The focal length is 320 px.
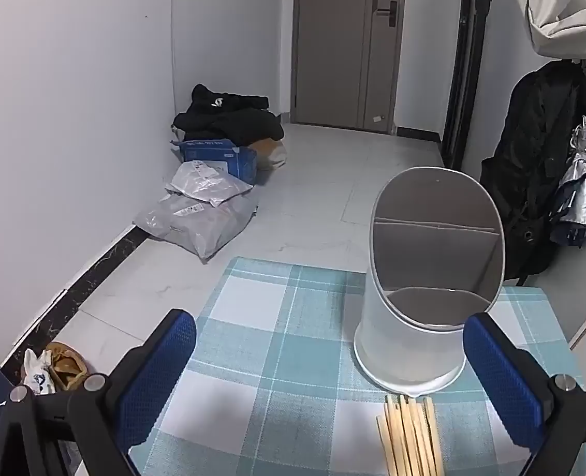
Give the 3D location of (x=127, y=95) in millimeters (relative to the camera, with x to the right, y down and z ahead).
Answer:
(-604, -495, 947)

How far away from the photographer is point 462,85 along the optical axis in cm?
173.8

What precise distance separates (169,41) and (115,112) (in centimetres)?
40.6

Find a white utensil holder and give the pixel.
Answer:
[410, 329]

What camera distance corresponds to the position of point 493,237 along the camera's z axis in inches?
8.70

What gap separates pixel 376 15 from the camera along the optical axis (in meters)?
1.909

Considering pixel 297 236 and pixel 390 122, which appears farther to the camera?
pixel 390 122

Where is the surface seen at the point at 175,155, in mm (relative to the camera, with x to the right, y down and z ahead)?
(-533, -361, 1330)

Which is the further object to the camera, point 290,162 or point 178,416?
point 290,162

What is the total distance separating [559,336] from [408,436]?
24.6 cm

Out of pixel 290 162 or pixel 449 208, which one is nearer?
pixel 449 208

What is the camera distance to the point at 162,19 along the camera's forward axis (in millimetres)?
968

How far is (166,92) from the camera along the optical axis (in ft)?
3.786

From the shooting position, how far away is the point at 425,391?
250 mm

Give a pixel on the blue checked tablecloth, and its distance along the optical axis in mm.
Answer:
(276,391), 270 mm

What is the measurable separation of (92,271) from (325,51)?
222.4cm

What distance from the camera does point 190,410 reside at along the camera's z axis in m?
0.247

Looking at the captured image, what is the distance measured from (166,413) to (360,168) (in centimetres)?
173.4

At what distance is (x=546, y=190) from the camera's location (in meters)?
0.421
